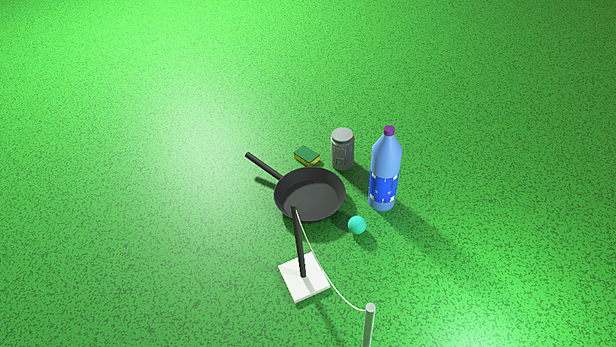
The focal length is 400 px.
Of the pan located at (307, 190) and the bottle located at (384, 171), the shallower in depth is the bottle.
From the viewpoint of this photo, the sponge located at (306, 155) is 1.46 m away.
Comparing the ball located at (357, 224) with the surface at (31, 171), the nearer to the camera is the ball located at (357, 224).
The distance between the lens and the surface at (289, 125) is 1.63 m.
